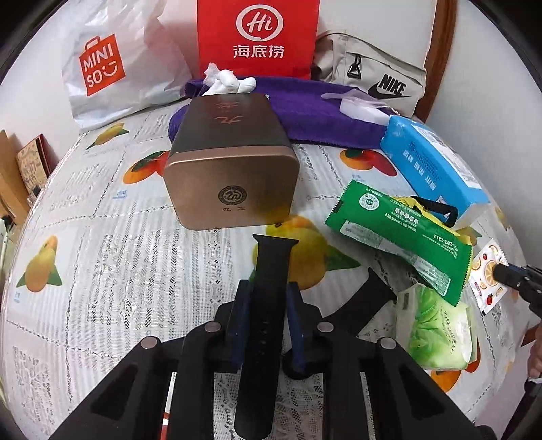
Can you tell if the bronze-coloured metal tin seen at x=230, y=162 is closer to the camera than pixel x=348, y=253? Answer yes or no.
yes
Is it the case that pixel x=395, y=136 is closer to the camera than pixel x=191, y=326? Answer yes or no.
no
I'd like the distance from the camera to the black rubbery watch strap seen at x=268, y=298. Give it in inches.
4.7 inches
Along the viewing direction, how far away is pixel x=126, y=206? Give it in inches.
6.2 inches
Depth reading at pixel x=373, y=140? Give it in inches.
9.2 inches
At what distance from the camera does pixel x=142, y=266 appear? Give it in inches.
5.0 inches
